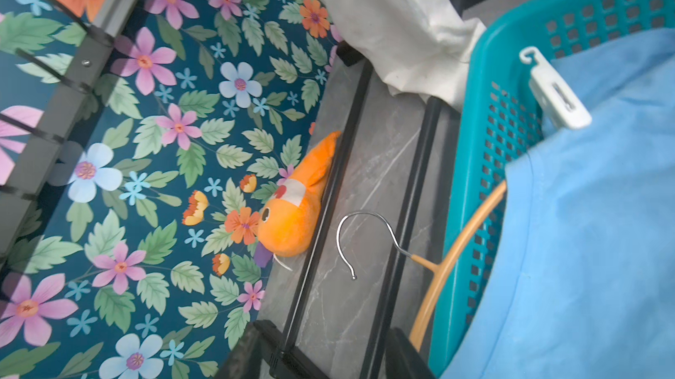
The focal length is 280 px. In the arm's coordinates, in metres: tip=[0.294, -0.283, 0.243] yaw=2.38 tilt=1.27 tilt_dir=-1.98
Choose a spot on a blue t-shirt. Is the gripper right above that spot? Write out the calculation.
Blue t-shirt: pixel (601, 341)
Going straight down, the gripper lands at: (502, 370)
Gap right in the image ≈ 0.052 m
Gap up in the image ≈ 0.011 m
Image right, in the arm's axes = (cos(yaw), sin(yaw)) = (cos(2.38), sin(2.38)) = (-0.724, 0.690)
Image up, in the arm's axes = (-sin(yaw), cos(yaw)) = (-0.690, -0.724)
Move = gap right × image right + gap up × image up = 0.052 × (-0.724, 0.690) + 0.011 × (-0.690, -0.724) = (-0.045, 0.028) m
Goal = tip + move = (0.294, -0.283) + (-0.045, 0.028) = (0.249, -0.255) m
Distance to move = √((-0.045)² + 0.028²) = 0.053 m
Lined up (within 0.02 m)? 0.053 ≥ 0.02, so no
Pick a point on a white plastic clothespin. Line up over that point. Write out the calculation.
White plastic clothespin: pixel (557, 98)
Going straight down, the gripper lands at: (502, 370)
Gap right in the image ≈ 0.095 m
Gap up in the image ≈ 0.146 m
Image right, in the arm's axes = (cos(yaw), sin(yaw)) = (cos(2.38), sin(2.38)) = (-0.724, 0.690)
Image up, in the arm's axes = (-sin(yaw), cos(yaw)) = (-0.690, -0.724)
Move = gap right × image right + gap up × image up = 0.095 × (-0.724, 0.690) + 0.146 × (-0.690, -0.724) = (-0.170, -0.040) m
Goal = tip + move = (0.294, -0.283) + (-0.170, -0.040) = (0.124, -0.323) m
Distance to move = √((-0.170)² + (-0.040)²) = 0.175 m
Lined up already (within 0.02 m)? 0.175 ≥ 0.02, so no
